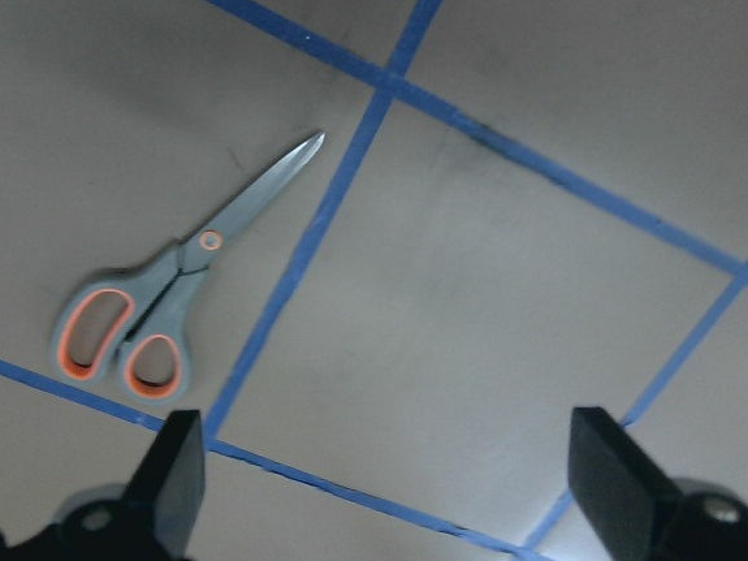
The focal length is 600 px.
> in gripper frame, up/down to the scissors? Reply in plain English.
0.018 metres up.
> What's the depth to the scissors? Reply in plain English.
The scissors sits about 0.312 metres away.
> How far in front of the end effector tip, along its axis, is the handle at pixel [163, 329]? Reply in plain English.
Looks like 0.162 metres.
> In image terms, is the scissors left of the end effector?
yep
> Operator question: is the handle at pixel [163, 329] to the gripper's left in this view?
yep
